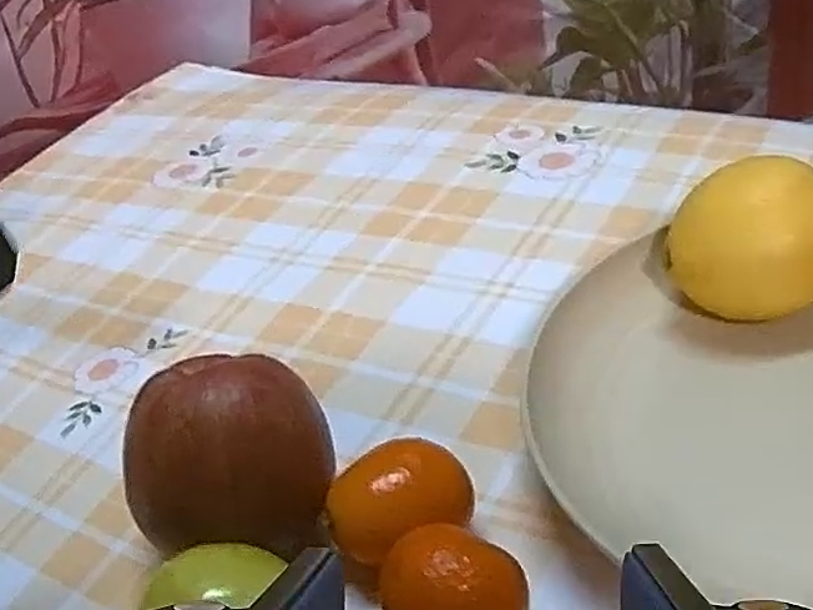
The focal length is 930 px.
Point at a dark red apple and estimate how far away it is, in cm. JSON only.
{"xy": [227, 455], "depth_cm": 23.8}
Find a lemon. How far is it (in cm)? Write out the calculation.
Pixel: (757, 237)
Edge pixels: (756, 156), (756, 323)
Apparent size = 323 − 156 = 167 px
Real size ≈ 5.7 cm
Distance from the camera = focal length × real size ÷ apparent size = 930 × 5.7 ÷ 167 = 31.7 cm
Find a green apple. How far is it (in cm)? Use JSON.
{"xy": [215, 580], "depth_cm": 21.3}
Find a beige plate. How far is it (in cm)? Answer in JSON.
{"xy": [751, 474], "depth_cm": 26.6}
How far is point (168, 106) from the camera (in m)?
0.598
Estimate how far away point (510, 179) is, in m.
0.438
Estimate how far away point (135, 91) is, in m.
0.640
